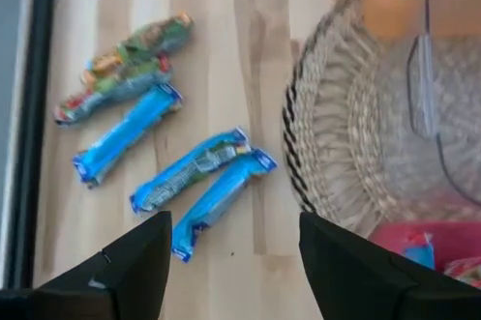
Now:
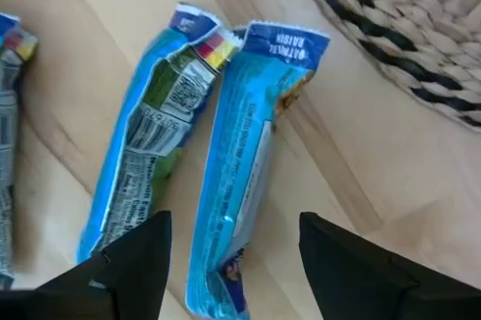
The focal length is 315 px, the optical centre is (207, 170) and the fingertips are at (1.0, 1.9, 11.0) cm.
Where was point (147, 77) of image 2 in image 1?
[214, 143]
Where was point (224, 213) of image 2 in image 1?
[210, 201]
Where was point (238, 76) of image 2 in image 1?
[243, 160]
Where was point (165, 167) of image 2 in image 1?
[198, 176]
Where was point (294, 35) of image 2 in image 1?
[268, 159]
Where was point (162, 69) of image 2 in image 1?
[221, 143]
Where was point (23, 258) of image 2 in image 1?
[108, 180]
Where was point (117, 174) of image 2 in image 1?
[183, 167]
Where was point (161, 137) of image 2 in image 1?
[205, 163]
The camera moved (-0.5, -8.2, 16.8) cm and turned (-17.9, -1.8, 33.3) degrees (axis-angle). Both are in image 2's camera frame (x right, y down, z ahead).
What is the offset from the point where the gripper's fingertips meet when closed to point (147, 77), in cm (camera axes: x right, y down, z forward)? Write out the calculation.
Same point in image 1: (214, 143)
Lens distortion: small
With the camera's turn undone = (214, 143) rotated by (17.9, 1.8, -33.3) degrees = (178, 41)
Disparity in y = 41 - 77 = -36 px
Pixels from centre = 41 - 170 = -129 px
Depth = (focal length * move down - pixels from centre * move ahead) / disparity = (315 * (-8.2) - (-129) * 16.8) / (-36) = (-2583 - (-2167.2)) / (-36) = -415.8 / (-36) = 11.6 cm
Right of the camera = (x - centre x) * depth / focal length = (147 - 207) * 11.6 / 315 = -2.2 cm
Down from the camera = (y - centre y) * depth / focal length = (77 - 170) * 11.6 / 315 = -3.4 cm
Offset = (right, down, depth) - fingertips = (-2.2, -3.4, 11.6) - (1.0, 1.9, 11.0) = (-3.2, -5.3, 0.6) cm
Would closing now pinch that exact spot? no
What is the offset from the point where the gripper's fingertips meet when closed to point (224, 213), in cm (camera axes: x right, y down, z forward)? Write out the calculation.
Same point in image 1: (210, 201)
Lens distortion: small
With the camera's turn undone = (210, 201) rotated by (17.9, 1.8, -33.3) degrees = (208, 97)
Disparity in y = 97 - 213 = -116 px
Pixels from centre = 97 - 170 = -73 px
Depth = (focal length * move down - pixels from centre * move ahead) / disparity = (315 * (-8.2) - (-73) * 16.8) / (-116) = (-2583 - (-1226.4)) / (-116) = -1356.6 / (-116) = 11.7 cm
Right of the camera = (x - centre x) * depth / focal length = (224 - 207) * 11.7 / 315 = 0.6 cm
Down from the camera = (y - centre y) * depth / focal length = (213 - 170) * 11.7 / 315 = 1.6 cm
Offset = (right, down, depth) - fingertips = (0.6, 1.6, 11.7) - (1.0, 1.9, 11.0) = (-0.4, -0.3, 0.7) cm
Would closing now pinch that exact spot? maybe
